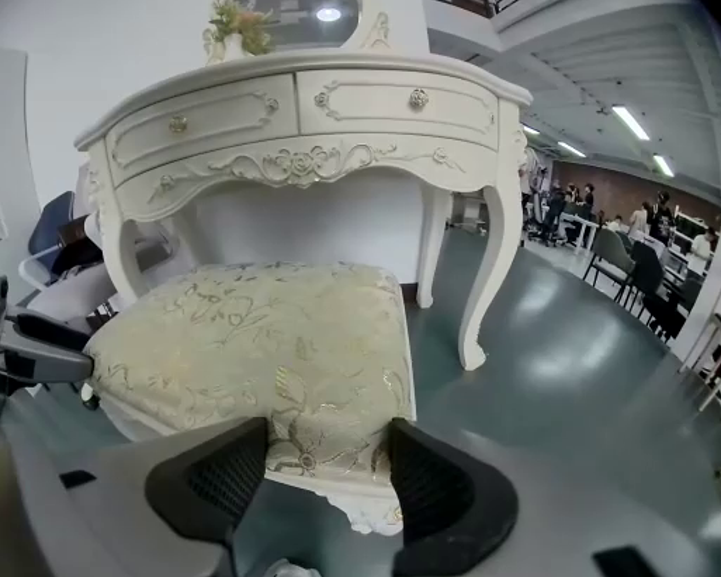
**Question:** Work out how far point <201, 225> is from the camera's viewpoint. Answer in centimeters.
**Answer:** 67.5

**Question:** Work out how far point <248, 437> is from the camera's viewpoint. Answer in centimeters.
**Answer:** 6.1

**Question:** Work out how far point <478, 230> is from the camera's viewpoint. Answer in centimeters.
**Answer:** 306.9

**Question:** Work out how far point <246, 209> is from the camera's viewpoint. Answer in centimeters.
**Answer:** 71.0

**Question:** Work out how far point <284, 259> is from the camera's viewpoint. Answer in centimeters.
**Answer:** 82.8

**Question:** Work out how far point <309, 459> is from the camera's viewpoint. Answer in centimeters.
**Answer:** 7.3

